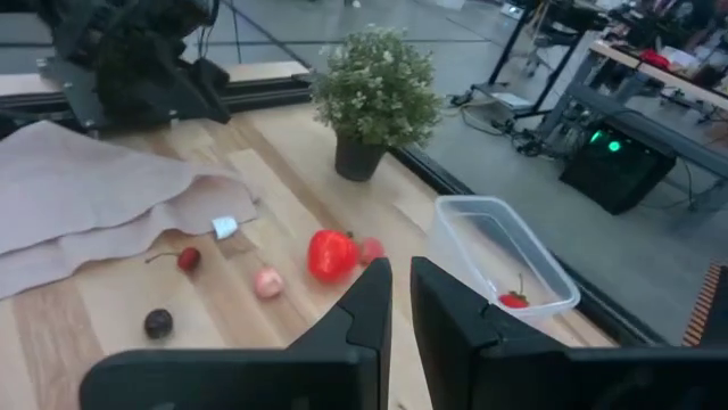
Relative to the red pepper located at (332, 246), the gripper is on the right.
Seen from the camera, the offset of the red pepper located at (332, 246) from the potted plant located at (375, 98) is 4.9 cm left, 17.5 cm down and 4.4 cm back.
